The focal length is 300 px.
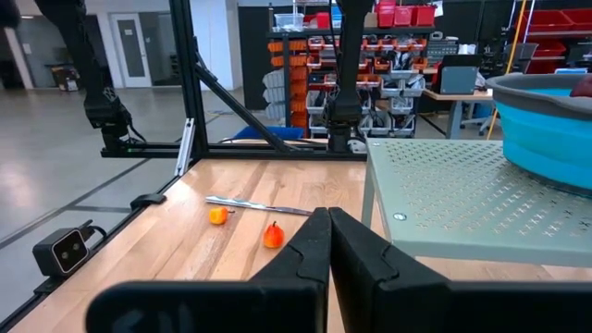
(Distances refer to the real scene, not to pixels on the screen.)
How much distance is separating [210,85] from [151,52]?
15.878 feet

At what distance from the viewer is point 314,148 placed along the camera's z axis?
2.640 ft

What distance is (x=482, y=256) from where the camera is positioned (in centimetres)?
18.8

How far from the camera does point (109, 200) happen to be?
2297 millimetres

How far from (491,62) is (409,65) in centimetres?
206.2

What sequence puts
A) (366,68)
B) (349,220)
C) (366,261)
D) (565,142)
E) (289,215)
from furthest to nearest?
(366,68)
(289,215)
(565,142)
(349,220)
(366,261)

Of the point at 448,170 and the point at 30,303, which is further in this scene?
the point at 30,303

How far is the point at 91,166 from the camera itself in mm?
2931

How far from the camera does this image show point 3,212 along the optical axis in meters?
2.151

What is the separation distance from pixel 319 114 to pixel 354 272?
2.320 metres

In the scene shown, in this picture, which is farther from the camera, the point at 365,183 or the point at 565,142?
the point at 365,183

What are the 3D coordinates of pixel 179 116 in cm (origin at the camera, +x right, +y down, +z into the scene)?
(-147.7, -66.5, 376.7)

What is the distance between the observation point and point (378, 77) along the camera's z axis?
2221mm

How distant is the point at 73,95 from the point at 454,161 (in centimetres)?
646.9

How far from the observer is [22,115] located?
16.316 feet

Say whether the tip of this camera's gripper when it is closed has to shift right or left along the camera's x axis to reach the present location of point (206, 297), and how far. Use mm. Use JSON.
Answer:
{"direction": "left", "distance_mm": 21}

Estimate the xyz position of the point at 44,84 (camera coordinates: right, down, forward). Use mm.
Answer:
(-4054, -1354, 4774)

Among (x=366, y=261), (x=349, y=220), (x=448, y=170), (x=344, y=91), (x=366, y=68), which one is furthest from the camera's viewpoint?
(x=366, y=68)

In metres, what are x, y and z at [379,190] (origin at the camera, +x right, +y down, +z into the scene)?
(0.071, 0.018, 0.260)

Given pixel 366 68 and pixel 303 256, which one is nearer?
pixel 303 256

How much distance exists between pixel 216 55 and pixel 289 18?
2.493 metres

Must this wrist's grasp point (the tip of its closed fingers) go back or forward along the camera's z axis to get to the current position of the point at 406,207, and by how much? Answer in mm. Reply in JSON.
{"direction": "forward", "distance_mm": 120}

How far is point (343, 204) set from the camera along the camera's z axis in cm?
54.6

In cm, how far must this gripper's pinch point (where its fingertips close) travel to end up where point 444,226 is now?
13.4

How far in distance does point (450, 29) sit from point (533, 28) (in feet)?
3.125

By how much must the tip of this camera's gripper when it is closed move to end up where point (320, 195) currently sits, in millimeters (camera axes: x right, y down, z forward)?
(34, 33, 473)

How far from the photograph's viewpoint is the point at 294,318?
0.118ft
